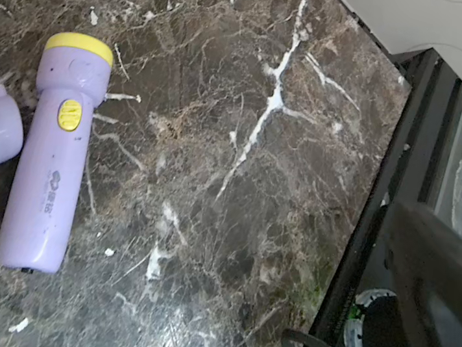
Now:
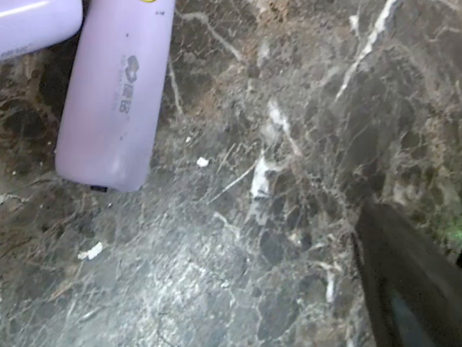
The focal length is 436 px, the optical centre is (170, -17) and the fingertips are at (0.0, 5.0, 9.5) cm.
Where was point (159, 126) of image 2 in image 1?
[75, 224]
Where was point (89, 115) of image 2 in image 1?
[22, 216]
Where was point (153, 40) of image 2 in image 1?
[72, 159]
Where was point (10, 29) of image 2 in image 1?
out of view
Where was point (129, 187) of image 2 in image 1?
[49, 269]
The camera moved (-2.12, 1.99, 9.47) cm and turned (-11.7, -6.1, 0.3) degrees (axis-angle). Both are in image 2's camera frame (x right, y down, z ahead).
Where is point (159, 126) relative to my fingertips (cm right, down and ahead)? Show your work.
Same point in image 1: (75, 224)
Lens distortion: small
With the camera's turn undone = (75, 224) rotated by (11.7, 6.1, -0.3) degrees = (130, 116)
Shift in x = 130 - 159 = -29 px
Pixels from centre = 130 - 170 = -40 px
Depth = (focal length * move right - pixels from centre * move ahead) / shift = (436 * (-2.12) - (-40) * 9.47) / (-29) = (-924.32 - (-378.8)) / (-29) = -545.52 / (-29) = 18.8 cm
Right of the camera ~ -0.5 cm
Down from the camera ~ 5.8 cm
From the fingertips = (right, down, depth) - fingertips = (-0.5, 5.8, 18.8) - (0.0, 5.0, 9.5) = (-0.5, 0.8, 9.3) cm
Between the fingers? no
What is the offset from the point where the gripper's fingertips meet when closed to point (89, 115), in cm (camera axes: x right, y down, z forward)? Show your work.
Same point in image 1: (22, 216)
Lens distortion: small
With the camera's turn undone = (22, 216) rotated by (11.7, 6.1, -0.3) degrees = (83, 107)
Shift in y = 107 - 115 = -8 px, too small to triangulate
Depth by eye ~ 15.5 cm
Right of the camera ~ -2.9 cm
Down from the camera ~ 4.4 cm
From the fingertips = (right, down, depth) - fingertips = (-2.9, 4.4, 15.5) - (0.0, 5.0, 9.5) = (-2.9, -0.6, 6.0) cm
Between the fingers? no
